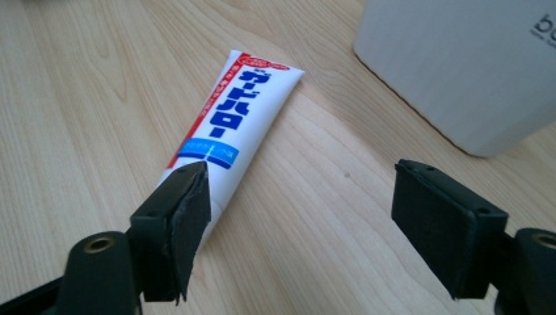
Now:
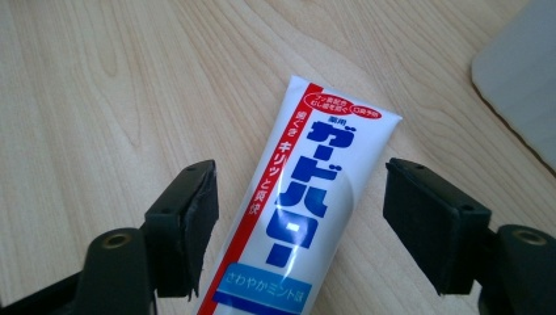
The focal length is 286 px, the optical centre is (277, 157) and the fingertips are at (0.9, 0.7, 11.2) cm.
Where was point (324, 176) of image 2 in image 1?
[248, 96]
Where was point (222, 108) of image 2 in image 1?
[184, 74]
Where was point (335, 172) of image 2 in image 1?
[255, 94]
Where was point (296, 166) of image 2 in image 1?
[231, 92]
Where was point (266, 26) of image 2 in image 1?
[215, 25]
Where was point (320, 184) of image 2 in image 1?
[245, 100]
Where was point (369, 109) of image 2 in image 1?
[281, 65]
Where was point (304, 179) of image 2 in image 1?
[235, 98]
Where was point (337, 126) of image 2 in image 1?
[259, 73]
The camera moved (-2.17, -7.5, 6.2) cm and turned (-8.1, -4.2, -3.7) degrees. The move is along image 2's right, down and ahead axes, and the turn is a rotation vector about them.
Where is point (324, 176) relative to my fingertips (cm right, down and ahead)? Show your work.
Match in image 1: (248, 96)
Lens distortion: small
Without the rotation = (248, 96) rotated by (8.1, 4.2, 3.7) degrees = (274, 51)
Parallax in y = 51 - 176 = -125 px
Pixels from centre = 51 - 157 = -106 px
Depth = (focal length * move down - pixels from centre * move ahead) / parallax = (286 * (-7.5) - (-106) * 6.2) / (-125) = (-2145 - (-657.2)) / (-125) = -1487.8 / (-125) = 11.9 cm
Right of the camera = (x - centre x) * depth / focal length = (324 - 277) * 11.9 / 286 = 2.0 cm
Down from the camera = (y - centre y) * depth / focal length = (176 - 157) * 11.9 / 286 = 0.8 cm
Offset = (right, down, depth) - fingertips = (2.0, 0.8, 11.9) - (0.9, 0.7, 11.2) = (1.1, 0.1, 0.7) cm
Is that point where the fingertips would close? yes
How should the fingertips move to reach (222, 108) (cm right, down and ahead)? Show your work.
Match in image 1: (184, 74)
Lens distortion: small
Without the rotation = (184, 74) rotated by (8.1, 4.2, 3.7) degrees = (209, 25)
Parallax in y = 25 - 108 = -83 px
Pixels from centre = 25 - 157 = -132 px
Depth = (focal length * move down - pixels from centre * move ahead) / parallax = (286 * (-7.5) - (-132) * 6.2) / (-83) = (-2145 - (-818.4)) / (-83) = -1326.6 / (-83) = 16.0 cm
Right of the camera = (x - centre x) * depth / focal length = (222 - 277) * 16.0 / 286 = -3.1 cm
Down from the camera = (y - centre y) * depth / focal length = (108 - 157) * 16.0 / 286 = -2.7 cm
Offset = (right, down, depth) - fingertips = (-3.1, -2.7, 16.0) - (0.9, 0.7, 11.2) = (-4.0, -3.4, 4.8) cm
Is that point where the fingertips would close? no
